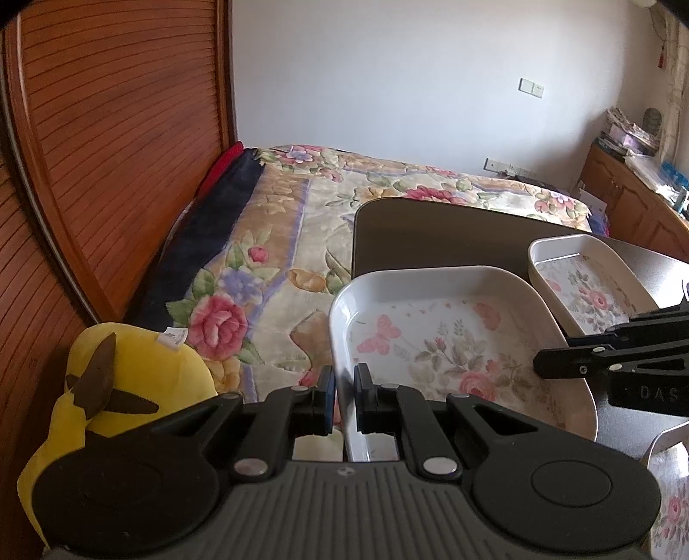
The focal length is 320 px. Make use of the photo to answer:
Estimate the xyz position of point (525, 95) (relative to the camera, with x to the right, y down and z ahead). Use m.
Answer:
(1.068, -1.226, 1.428)

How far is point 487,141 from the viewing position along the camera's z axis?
1.699m

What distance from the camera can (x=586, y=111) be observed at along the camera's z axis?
1375mm

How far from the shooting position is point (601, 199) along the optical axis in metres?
1.498

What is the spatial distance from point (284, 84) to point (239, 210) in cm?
131.3

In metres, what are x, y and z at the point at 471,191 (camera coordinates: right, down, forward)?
(0.461, -0.401, 1.093)

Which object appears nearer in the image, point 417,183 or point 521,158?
point 417,183

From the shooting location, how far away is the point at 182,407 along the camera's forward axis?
0.326 m

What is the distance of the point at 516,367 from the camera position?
0.590 feet

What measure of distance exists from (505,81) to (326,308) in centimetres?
179.2

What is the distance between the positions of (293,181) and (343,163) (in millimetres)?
269

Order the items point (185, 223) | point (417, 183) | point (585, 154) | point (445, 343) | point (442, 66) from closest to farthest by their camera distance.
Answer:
point (445, 343) → point (185, 223) → point (417, 183) → point (442, 66) → point (585, 154)

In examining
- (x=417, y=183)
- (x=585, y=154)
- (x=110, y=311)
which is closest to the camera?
(x=110, y=311)

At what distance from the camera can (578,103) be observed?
1353mm

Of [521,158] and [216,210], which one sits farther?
[521,158]

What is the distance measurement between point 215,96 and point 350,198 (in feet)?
1.746

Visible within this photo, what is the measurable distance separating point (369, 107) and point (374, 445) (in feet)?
6.279

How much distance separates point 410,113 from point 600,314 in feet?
5.945

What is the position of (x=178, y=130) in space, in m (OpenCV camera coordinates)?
(-0.410, -0.403, 0.615)

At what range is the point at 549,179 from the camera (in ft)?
5.906

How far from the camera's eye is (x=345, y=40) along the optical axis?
1.340 meters

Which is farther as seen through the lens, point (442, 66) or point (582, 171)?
point (582, 171)

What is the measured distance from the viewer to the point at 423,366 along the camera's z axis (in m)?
0.179
